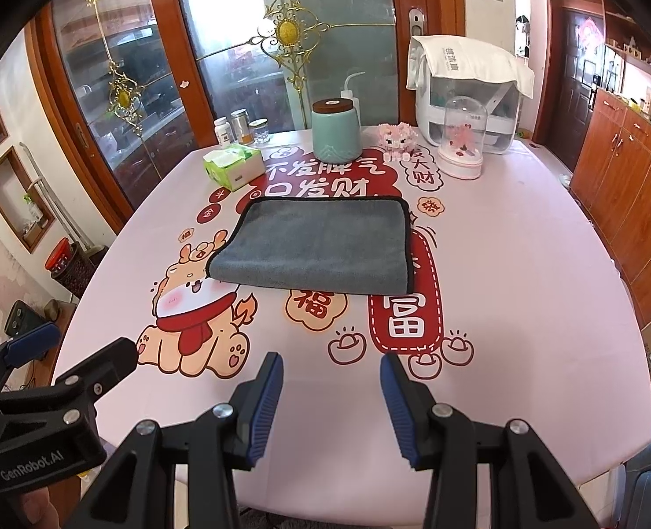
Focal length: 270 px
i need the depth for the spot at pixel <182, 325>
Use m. about 0.355 meters
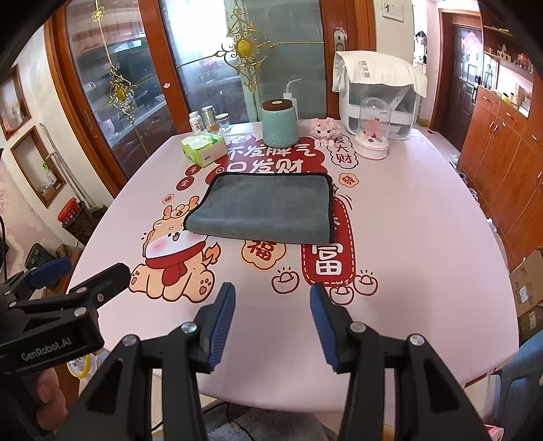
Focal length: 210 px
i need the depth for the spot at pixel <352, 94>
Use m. about 0.500 meters
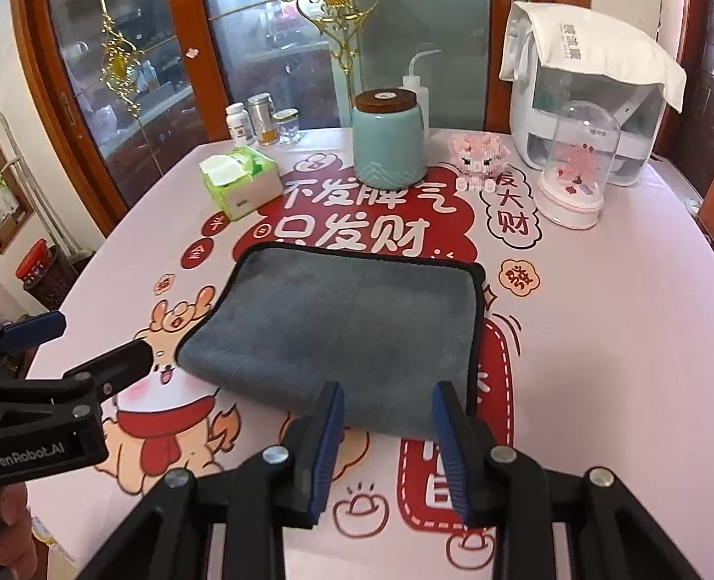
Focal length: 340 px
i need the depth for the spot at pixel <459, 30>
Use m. about 0.498 meters
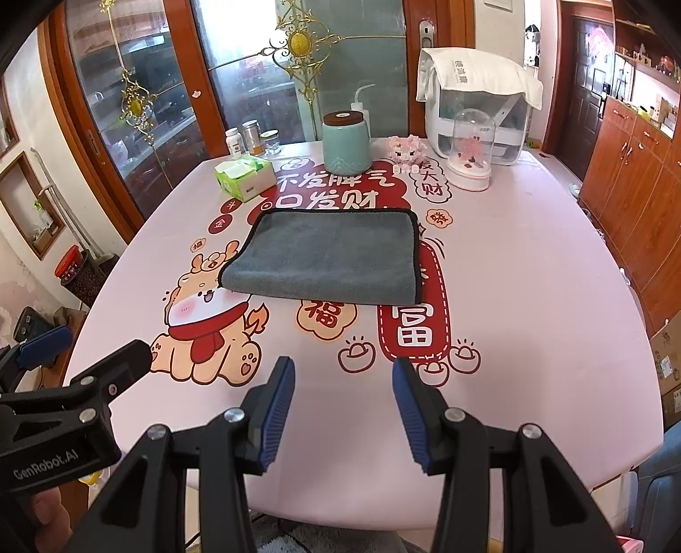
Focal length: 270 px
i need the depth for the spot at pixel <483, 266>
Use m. about 0.382 meters
